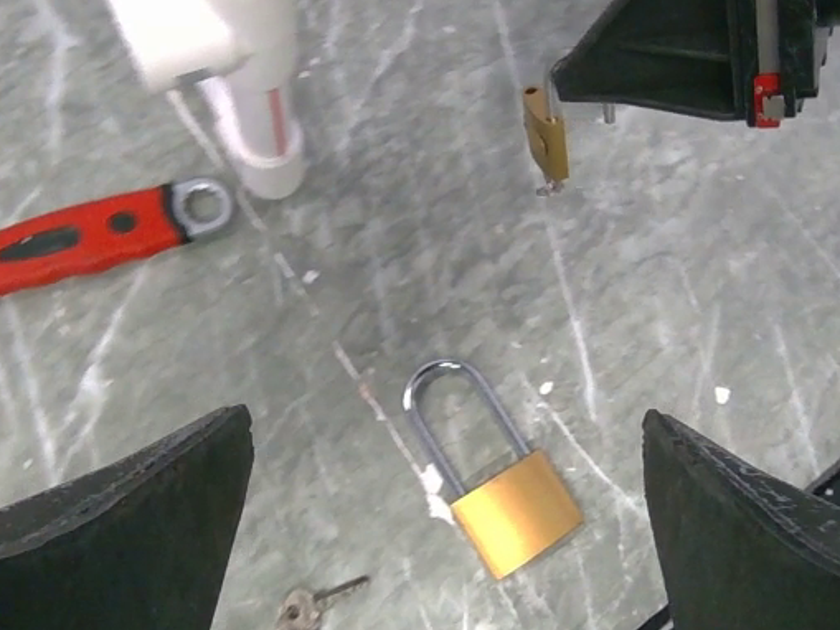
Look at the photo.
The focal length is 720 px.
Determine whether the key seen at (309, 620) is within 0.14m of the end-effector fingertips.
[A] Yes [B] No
B
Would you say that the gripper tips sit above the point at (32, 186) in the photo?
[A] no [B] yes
A
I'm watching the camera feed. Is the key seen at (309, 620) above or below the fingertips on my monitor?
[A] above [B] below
B
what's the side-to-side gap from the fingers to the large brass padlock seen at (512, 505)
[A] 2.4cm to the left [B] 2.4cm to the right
B
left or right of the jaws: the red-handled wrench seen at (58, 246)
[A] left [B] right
A
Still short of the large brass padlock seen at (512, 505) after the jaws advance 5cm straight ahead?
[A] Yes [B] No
A
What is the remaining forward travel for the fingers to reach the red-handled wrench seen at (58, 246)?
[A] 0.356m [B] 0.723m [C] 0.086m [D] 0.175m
D
